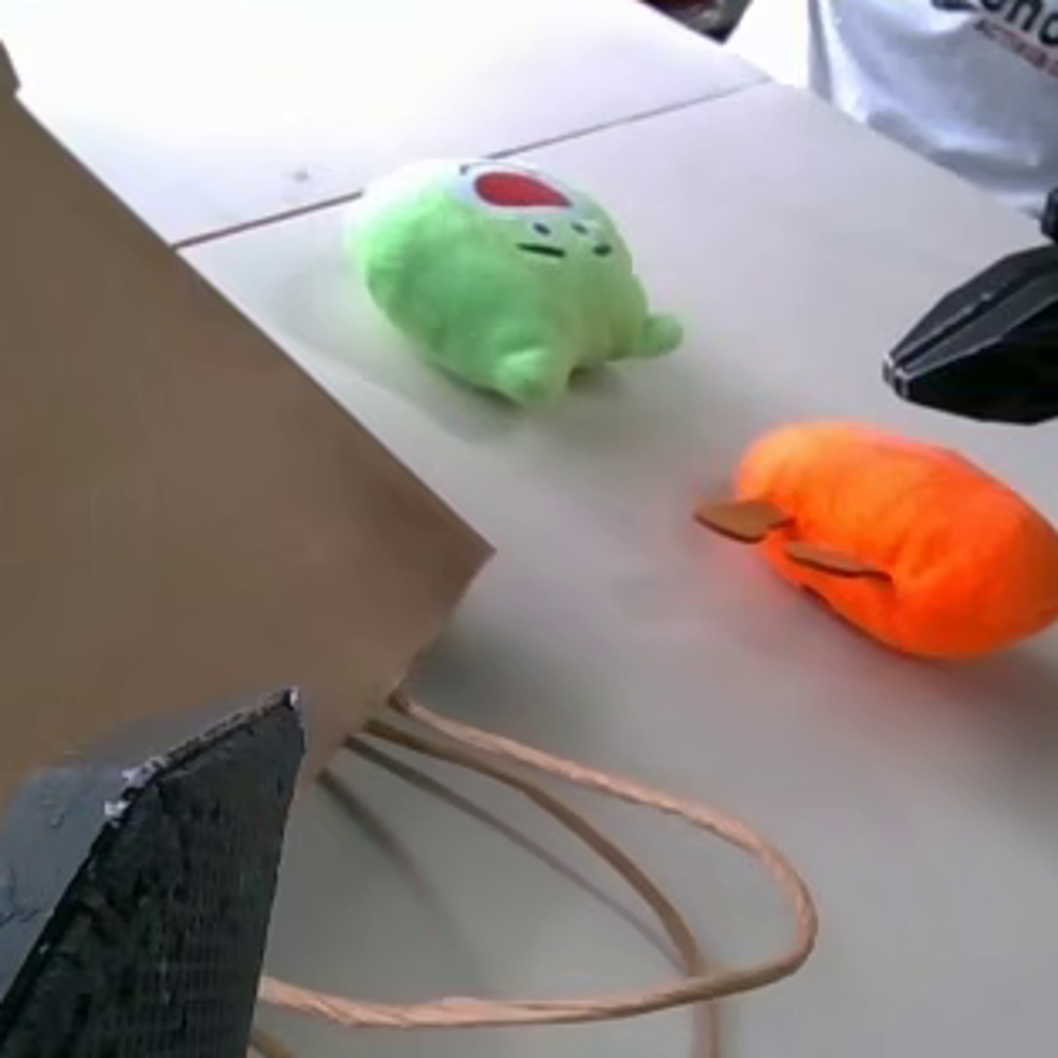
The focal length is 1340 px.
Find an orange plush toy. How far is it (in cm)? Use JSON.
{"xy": [904, 535], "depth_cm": 33.5}
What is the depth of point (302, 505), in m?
0.28
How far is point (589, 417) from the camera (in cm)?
40.4
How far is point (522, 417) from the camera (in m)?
0.39
